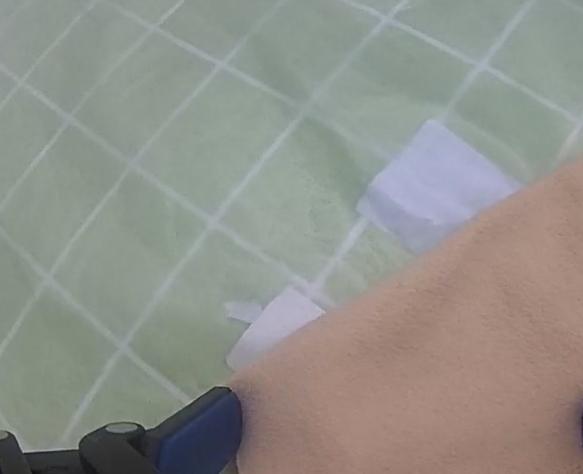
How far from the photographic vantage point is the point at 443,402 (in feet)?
0.472

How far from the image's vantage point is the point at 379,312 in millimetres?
155

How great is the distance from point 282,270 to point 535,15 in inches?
5.01

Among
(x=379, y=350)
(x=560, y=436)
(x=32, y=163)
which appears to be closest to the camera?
(x=560, y=436)

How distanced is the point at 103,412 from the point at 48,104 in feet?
0.385

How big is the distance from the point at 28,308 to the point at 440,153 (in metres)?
0.142

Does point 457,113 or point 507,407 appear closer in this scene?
point 507,407

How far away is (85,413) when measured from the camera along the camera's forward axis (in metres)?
0.167

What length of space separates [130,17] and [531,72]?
154mm

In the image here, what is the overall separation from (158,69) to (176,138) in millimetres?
32

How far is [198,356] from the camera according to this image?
0.549 ft

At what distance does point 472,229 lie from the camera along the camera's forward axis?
0.531ft

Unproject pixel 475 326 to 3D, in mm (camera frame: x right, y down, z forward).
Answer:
(48, 24, 151)

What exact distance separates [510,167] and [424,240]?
0.036m

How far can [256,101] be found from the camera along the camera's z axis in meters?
0.195

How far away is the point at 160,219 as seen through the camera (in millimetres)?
185

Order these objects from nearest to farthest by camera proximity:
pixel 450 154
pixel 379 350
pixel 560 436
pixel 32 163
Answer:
pixel 560 436 < pixel 379 350 < pixel 450 154 < pixel 32 163

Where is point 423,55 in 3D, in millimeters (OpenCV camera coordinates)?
(43, -62, 191)

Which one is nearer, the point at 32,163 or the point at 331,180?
the point at 331,180

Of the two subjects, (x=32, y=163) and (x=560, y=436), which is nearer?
(x=560, y=436)

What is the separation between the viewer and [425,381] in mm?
147

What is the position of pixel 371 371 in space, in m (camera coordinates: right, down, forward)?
(0.020, 0.035, 0.150)

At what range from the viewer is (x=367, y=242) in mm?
170
